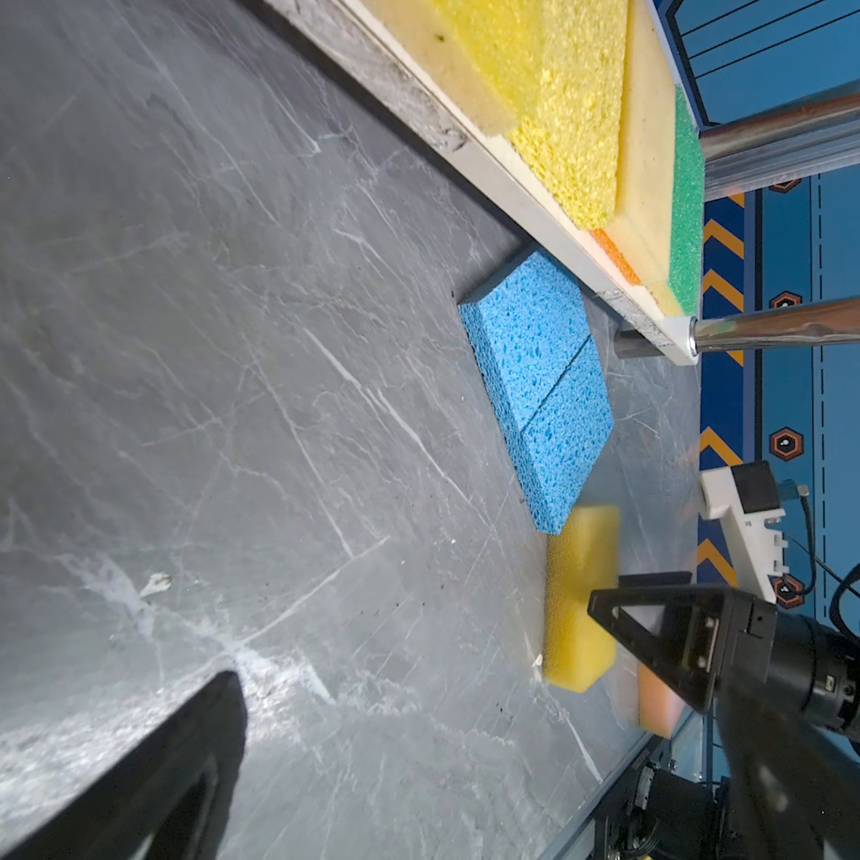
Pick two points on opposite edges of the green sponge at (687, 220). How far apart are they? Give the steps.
True size ≈ 12.1 cm
Opposite edges: (684, 314), (691, 117)
Size in the image = √((691 − 684)² + (314 − 117)²) = 197 px
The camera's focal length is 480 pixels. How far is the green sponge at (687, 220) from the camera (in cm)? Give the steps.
Distance = focal length × true size / size in the image = 480 × 12.1 / 197 = 29.5 cm
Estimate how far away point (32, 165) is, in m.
0.120
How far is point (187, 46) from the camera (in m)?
0.149
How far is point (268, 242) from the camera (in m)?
0.170
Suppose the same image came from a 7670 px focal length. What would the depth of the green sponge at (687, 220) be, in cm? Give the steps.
Distance = focal length × true size / size in the image = 7670 × 12.1 / 197 = 471.1 cm
